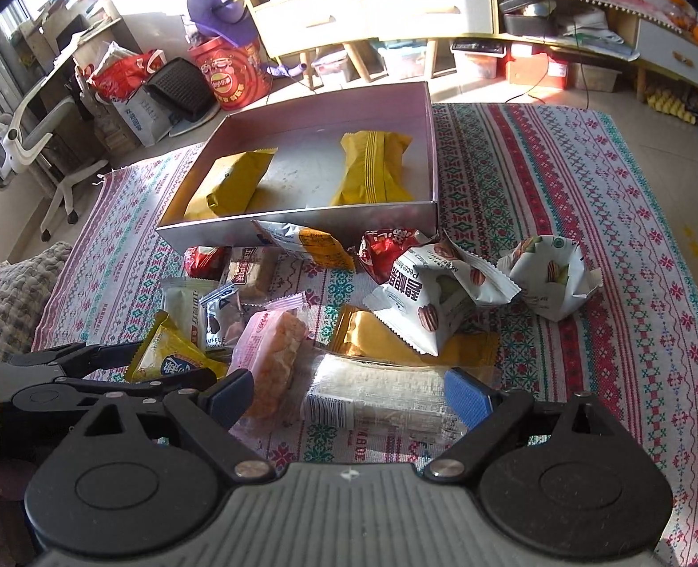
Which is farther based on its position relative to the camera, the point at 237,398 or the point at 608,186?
the point at 608,186

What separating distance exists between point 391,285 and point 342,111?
0.830ft

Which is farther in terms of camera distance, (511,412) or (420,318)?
(420,318)

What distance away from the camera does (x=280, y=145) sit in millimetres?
355

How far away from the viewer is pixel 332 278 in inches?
9.49

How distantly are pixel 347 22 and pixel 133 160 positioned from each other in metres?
1.144

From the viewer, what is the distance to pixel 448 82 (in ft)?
3.088

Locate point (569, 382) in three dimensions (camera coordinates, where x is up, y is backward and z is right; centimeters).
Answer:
(-5.8, -16.1, 13.4)

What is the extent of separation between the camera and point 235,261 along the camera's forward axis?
24.4 cm

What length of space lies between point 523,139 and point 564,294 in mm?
196

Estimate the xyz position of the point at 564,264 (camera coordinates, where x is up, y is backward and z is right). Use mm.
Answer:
(12, -164, 126)

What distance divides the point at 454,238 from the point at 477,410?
0.165 metres

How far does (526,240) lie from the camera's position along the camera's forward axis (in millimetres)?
172

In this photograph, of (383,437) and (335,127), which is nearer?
(383,437)

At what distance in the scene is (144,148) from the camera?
4.271 feet

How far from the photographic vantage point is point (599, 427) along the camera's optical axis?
63 millimetres

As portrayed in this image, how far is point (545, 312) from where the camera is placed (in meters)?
0.179
